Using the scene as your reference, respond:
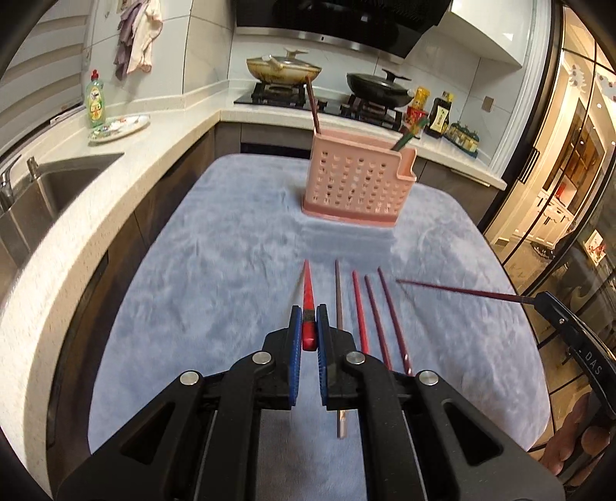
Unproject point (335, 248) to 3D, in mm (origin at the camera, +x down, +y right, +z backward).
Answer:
(-2, 41, -362)

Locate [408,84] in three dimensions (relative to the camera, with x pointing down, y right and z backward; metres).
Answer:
(-0.955, 0.578, -1.038)

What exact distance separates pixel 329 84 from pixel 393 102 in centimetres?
44.2

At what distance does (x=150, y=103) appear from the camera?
57.2 centimetres

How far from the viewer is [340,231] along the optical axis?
393 mm

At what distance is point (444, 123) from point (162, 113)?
49.75 inches

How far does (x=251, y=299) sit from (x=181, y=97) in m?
0.74

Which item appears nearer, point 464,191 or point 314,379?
point 314,379

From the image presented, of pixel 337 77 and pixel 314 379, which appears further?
pixel 337 77

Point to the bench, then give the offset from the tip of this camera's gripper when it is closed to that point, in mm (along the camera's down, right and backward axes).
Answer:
[216, 270], offset (-8, -122, -165)

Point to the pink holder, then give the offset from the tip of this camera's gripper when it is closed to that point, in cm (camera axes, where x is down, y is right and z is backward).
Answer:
(356, 185), offset (-13.9, 7.8, -23.9)

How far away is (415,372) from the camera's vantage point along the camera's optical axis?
0.770 ft

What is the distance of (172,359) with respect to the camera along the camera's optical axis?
202 mm

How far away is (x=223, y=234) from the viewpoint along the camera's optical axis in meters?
0.34

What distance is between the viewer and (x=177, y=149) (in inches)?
16.70

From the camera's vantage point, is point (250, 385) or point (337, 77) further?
point (337, 77)

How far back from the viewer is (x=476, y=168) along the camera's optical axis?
82.0 centimetres

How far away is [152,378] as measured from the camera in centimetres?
18.0

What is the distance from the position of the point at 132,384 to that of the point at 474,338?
44.5cm
